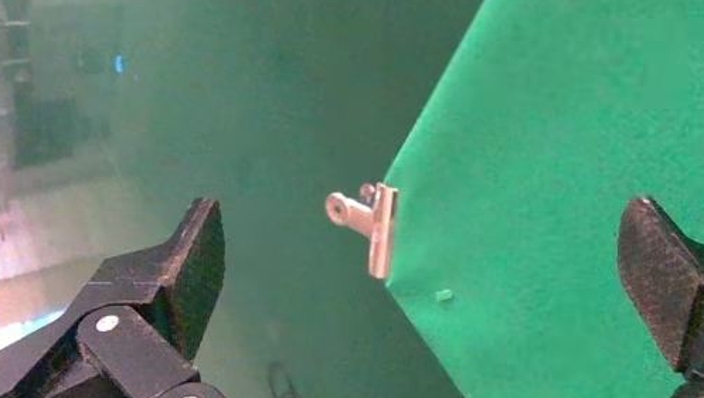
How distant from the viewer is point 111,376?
0.315ft

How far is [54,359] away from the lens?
0.104m

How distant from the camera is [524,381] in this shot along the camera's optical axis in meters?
0.373

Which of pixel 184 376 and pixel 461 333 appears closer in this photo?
pixel 184 376

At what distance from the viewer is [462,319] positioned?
401 mm

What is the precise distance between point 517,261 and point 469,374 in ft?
0.339

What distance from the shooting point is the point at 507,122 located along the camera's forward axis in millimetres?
327

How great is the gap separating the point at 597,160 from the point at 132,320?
0.246 metres

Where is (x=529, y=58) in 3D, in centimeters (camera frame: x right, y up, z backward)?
(9.0, 7.1, -30.5)

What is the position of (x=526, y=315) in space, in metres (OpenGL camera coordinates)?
(0.102, -0.068, -0.358)

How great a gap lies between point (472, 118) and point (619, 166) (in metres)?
0.090

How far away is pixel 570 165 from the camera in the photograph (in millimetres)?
305

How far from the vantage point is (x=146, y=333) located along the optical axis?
0.339ft

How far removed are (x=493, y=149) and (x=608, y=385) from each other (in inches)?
5.59

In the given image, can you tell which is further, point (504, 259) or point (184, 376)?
point (504, 259)

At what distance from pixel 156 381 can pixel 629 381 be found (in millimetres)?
289

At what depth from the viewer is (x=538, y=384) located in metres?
0.365

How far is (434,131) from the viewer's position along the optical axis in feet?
1.219

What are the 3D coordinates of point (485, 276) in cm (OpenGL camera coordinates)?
(8.2, -4.8, -37.4)

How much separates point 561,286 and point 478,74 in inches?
4.90
